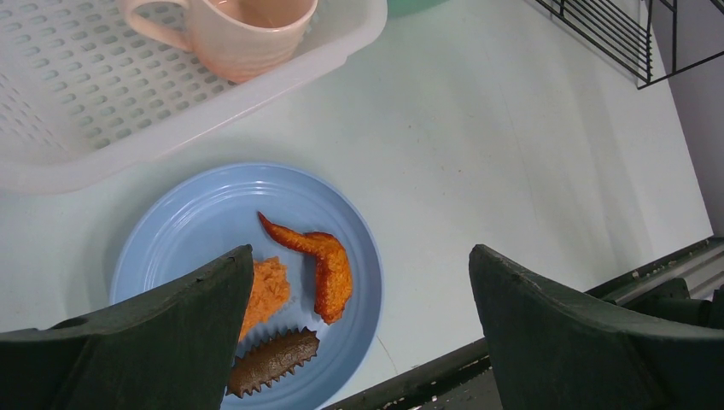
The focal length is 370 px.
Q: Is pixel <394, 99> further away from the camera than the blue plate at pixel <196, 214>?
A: Yes
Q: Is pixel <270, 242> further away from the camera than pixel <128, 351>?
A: Yes
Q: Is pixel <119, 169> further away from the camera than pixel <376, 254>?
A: No
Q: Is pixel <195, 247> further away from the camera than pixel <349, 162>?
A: No
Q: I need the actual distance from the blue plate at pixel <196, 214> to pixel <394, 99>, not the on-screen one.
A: 0.226 metres
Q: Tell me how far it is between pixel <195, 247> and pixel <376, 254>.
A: 0.145 metres
